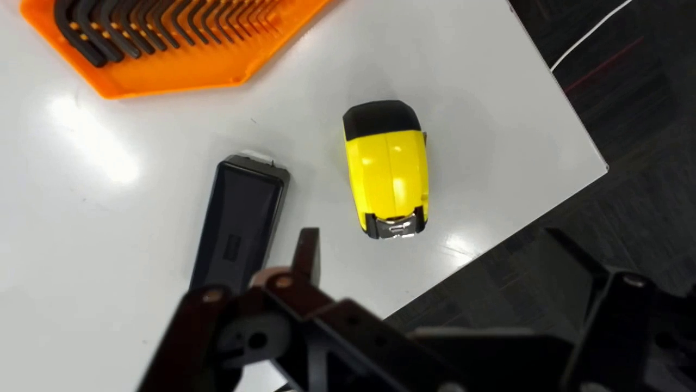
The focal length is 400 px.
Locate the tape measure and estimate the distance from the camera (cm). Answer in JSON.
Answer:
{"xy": [387, 170], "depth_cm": 22.4}

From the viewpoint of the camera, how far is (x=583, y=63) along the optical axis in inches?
50.99

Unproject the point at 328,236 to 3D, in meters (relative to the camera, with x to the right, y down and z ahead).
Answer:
(-0.018, 0.031, 0.319)

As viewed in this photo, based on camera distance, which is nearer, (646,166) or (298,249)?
(298,249)

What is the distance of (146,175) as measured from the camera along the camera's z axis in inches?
12.06

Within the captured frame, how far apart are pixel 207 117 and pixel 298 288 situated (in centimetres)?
22.0

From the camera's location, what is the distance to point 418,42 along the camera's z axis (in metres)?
0.28

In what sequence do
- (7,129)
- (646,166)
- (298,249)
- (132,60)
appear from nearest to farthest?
(298,249), (132,60), (7,129), (646,166)

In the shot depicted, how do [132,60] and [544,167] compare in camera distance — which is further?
[544,167]

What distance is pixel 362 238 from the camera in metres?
0.32

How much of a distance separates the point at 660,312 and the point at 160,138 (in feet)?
1.00

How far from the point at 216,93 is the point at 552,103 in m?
0.24

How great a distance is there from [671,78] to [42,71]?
1657 millimetres

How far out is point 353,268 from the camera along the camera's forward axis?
32.7cm

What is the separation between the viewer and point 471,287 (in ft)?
4.96

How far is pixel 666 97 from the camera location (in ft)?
4.34

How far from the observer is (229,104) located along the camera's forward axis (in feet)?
0.96

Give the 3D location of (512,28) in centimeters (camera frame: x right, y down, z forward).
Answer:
(11.2, -11.7, 27.7)
